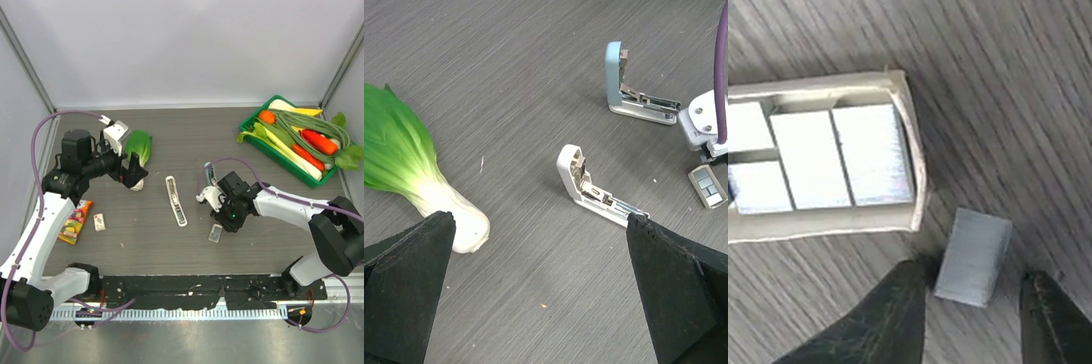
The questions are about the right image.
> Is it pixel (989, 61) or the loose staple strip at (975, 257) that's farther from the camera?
loose staple strip at (975, 257)
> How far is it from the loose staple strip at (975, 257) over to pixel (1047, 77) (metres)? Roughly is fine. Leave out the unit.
0.04
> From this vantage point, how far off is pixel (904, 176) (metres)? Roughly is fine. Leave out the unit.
0.13
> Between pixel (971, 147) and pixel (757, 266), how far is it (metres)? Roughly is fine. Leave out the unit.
0.06
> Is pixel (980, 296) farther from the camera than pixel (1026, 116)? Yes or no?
yes
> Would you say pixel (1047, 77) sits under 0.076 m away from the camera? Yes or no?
no
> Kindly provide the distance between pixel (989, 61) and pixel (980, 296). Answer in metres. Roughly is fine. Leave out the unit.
0.06
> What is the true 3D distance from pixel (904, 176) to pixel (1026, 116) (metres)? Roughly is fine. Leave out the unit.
0.03
